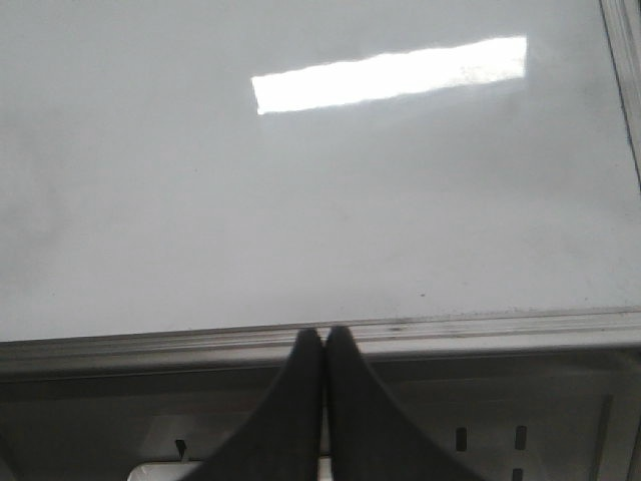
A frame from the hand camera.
Q1. Nearer to camera: point x=553, y=212, or point x=55, y=63?
A1. Point x=553, y=212.

Q2. Could you estimate how far point x=248, y=431 is from the camera?
A2. About 7.4 cm.

Q3. Out of point x=206, y=464 and point x=438, y=84, which one is the farther away?
A3. Point x=438, y=84.

